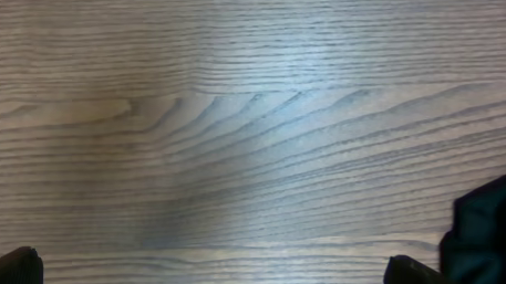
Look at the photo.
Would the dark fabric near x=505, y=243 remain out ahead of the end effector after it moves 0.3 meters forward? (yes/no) no
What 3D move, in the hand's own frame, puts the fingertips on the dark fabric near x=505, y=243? Move the gripper 23.8 centimeters right, 13.2 centimeters down and 15.5 centimeters forward.
